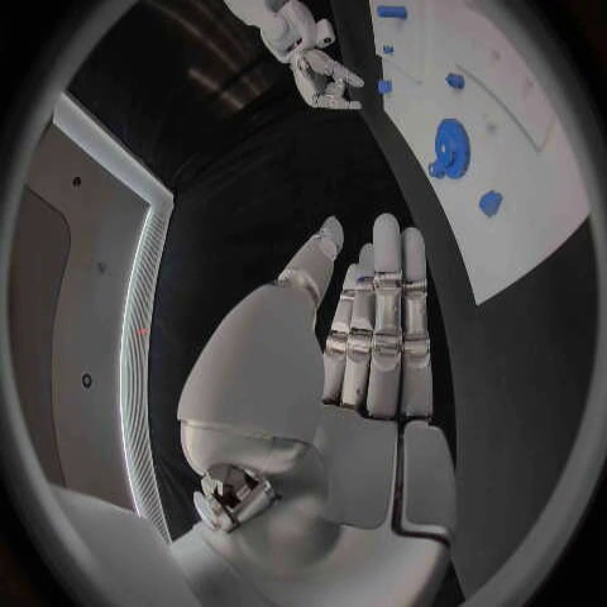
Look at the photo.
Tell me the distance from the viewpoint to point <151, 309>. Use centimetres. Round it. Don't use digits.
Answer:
one hundred seven centimetres
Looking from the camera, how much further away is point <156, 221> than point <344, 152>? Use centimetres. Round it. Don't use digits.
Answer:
forty-three centimetres
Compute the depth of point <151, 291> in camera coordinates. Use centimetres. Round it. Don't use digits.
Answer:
one hundred ten centimetres
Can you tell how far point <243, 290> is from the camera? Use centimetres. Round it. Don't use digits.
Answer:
seventy-eight centimetres
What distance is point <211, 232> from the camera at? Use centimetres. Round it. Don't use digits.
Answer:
ninety-nine centimetres
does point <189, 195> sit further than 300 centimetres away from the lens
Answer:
no
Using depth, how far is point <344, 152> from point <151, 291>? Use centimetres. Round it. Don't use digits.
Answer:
one hundred sixty-three centimetres
